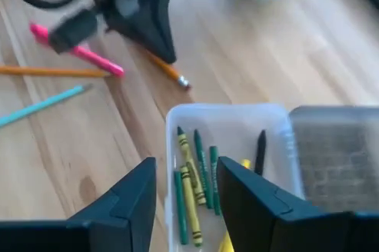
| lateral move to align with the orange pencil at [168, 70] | 2mm to the left. |
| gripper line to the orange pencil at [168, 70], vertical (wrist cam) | 8mm up. |
